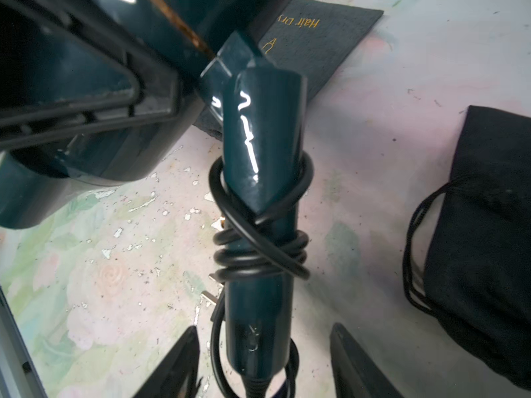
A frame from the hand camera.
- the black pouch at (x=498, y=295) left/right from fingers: 4.7 inches to the right.
